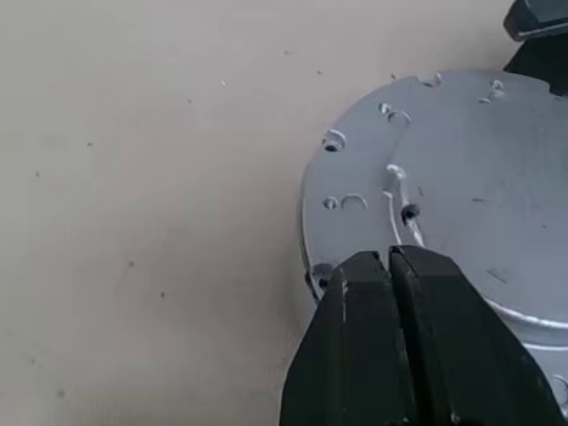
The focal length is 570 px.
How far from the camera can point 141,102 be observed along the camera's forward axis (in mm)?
152

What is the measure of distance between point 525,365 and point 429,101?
0.080 m

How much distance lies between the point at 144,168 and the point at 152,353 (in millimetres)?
47

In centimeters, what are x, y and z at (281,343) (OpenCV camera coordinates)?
(0.0, 2.8, 12.3)

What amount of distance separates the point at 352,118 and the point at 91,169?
6.4 cm

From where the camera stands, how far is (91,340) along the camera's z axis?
4.66 inches

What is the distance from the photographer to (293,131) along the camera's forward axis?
153 mm

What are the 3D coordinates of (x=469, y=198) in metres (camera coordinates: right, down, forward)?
(0.040, -0.003, 0.118)

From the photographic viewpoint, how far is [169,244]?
13.2cm

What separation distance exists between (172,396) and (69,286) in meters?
0.033

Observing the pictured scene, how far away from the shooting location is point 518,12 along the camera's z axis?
0.136 m

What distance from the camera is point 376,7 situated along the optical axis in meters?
0.184

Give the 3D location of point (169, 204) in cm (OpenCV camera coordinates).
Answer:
(-2.7, -0.2, 13.7)

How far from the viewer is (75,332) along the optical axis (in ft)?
0.390

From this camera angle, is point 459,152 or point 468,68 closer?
point 459,152

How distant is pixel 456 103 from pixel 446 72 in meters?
0.010

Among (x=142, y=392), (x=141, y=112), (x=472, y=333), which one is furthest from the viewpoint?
(x=141, y=112)

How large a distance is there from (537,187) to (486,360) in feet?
0.226

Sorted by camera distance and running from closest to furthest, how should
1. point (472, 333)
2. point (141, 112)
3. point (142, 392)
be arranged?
point (472, 333)
point (142, 392)
point (141, 112)

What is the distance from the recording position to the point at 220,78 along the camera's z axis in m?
0.159

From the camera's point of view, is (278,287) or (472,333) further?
(278,287)

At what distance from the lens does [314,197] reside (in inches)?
4.60
